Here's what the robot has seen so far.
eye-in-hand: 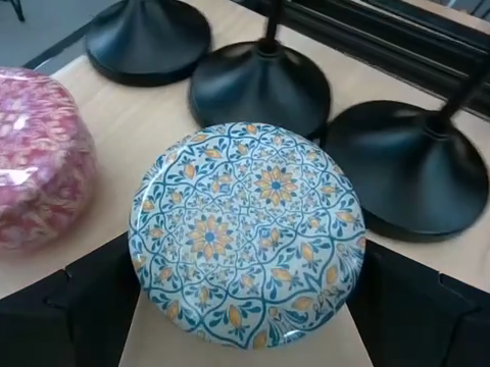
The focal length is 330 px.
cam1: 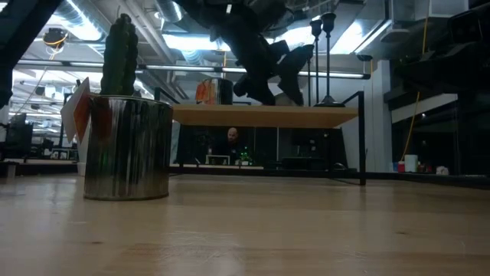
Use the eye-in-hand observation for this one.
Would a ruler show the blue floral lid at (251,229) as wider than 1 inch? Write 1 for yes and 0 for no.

1

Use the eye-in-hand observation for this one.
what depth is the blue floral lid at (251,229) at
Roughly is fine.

3 inches

